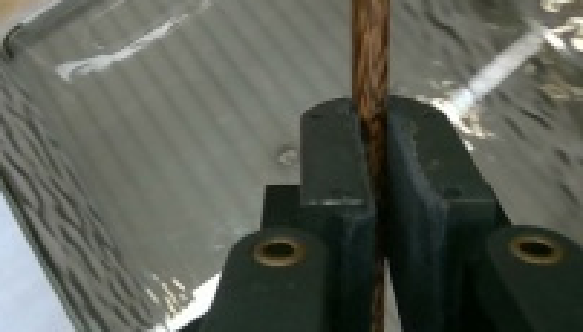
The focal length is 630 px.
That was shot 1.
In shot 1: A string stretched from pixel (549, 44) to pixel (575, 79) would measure 12 millimeters.
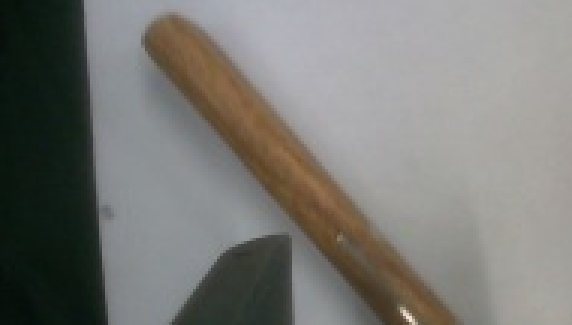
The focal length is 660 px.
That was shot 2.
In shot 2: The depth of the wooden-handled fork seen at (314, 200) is 136 millimeters.
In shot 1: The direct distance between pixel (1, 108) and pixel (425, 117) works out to 184 millimeters.
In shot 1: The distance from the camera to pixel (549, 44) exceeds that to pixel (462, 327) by 98 millimeters.
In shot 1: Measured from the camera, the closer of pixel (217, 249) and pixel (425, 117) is pixel (425, 117).
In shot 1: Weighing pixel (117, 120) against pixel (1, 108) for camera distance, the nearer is pixel (1, 108).
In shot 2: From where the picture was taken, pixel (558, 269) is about 136 millimeters away.
